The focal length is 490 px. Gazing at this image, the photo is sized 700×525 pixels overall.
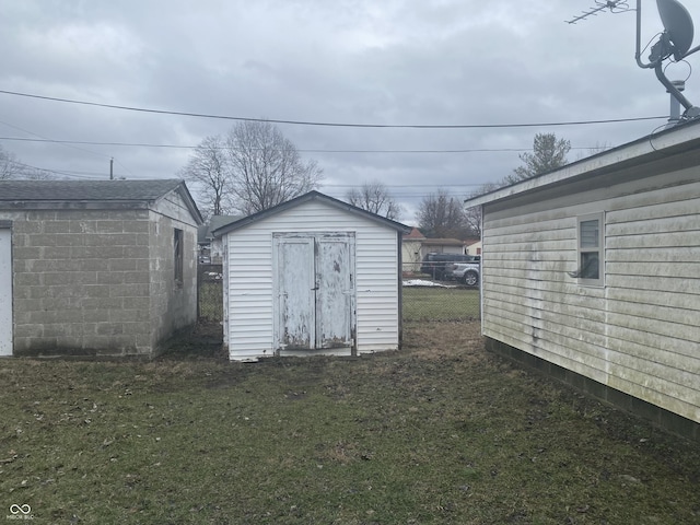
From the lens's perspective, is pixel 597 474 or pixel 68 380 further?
pixel 68 380

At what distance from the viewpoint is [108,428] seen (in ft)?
16.3

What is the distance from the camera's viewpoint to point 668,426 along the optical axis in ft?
14.2

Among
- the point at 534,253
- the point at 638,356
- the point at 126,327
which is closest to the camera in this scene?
the point at 638,356

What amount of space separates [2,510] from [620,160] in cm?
565

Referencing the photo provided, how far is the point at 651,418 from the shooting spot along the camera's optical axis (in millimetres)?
4566

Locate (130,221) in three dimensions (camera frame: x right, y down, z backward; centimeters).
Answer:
(-372, -70, -825)

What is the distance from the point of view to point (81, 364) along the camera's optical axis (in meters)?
7.79

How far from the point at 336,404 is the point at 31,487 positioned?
3.15 m

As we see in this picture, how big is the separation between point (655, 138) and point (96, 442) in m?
5.61

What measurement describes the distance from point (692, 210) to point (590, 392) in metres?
2.46

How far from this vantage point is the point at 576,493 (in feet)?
11.5

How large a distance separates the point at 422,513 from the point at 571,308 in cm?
354

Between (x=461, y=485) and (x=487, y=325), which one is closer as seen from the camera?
(x=461, y=485)

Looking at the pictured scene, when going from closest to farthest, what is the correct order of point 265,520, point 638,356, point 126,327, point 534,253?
point 265,520 → point 638,356 → point 534,253 → point 126,327

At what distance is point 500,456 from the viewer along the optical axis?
4.18 metres

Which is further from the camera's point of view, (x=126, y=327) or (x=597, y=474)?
(x=126, y=327)

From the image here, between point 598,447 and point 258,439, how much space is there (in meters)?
3.11

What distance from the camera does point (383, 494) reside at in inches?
139

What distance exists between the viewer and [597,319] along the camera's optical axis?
5.31m

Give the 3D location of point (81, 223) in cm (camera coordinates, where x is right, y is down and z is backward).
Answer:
(-450, -65, -815)

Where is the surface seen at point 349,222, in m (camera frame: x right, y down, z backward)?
(-0.01, -0.72, -8.73)

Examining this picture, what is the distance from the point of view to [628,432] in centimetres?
460
